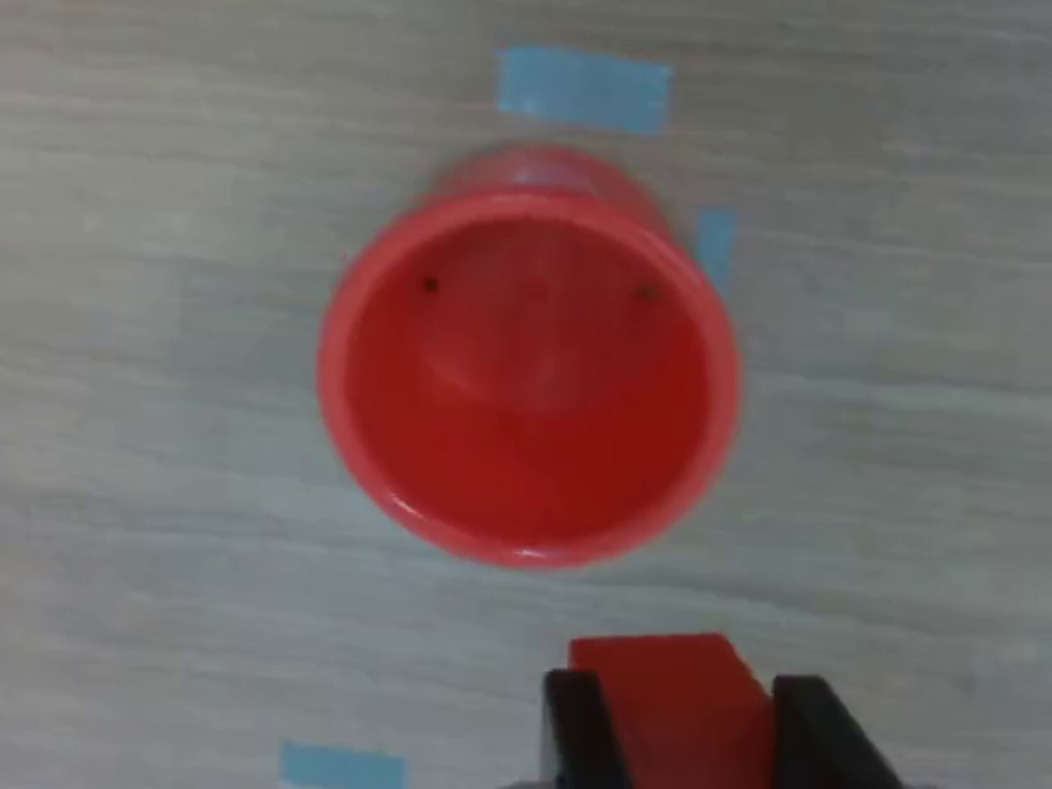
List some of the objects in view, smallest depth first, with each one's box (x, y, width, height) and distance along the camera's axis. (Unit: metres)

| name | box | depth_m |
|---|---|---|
| blue tape piece | [498, 46, 174, 90] | 0.295 |
| blue tape piece | [696, 209, 42, 86] | 0.307 |
| red cup | [319, 145, 421, 422] | 0.323 |

